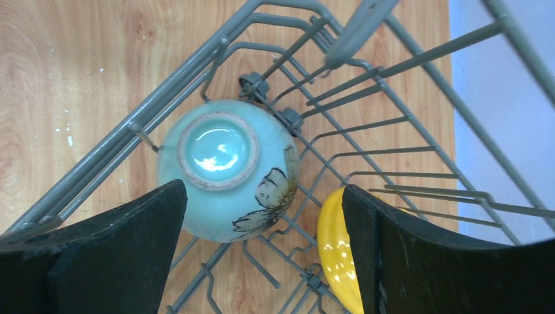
> which way to nudge the arm for the pale teal bowl @ [228, 148], left or right
Left.
> Fingertips to the yellow bowl @ [332, 235]: how far?
About 10.9 centimetres.
> Forward gap along the tool axis between gripper tips and the pale teal bowl @ [228, 148]?
About 3.7 centimetres.
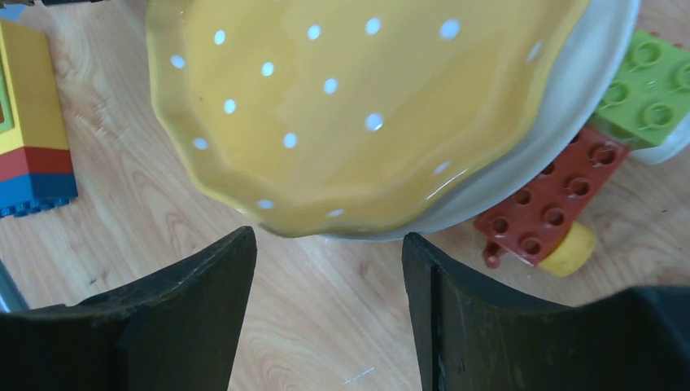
> Fingertips to the yellow plate @ [338, 103]: how far?
About 6.0 centimetres.
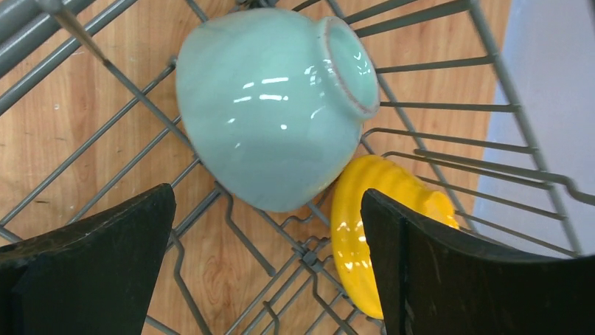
> Fingertips to the yellow bowl @ [370, 173]: how far?
About 11.1 centimetres.
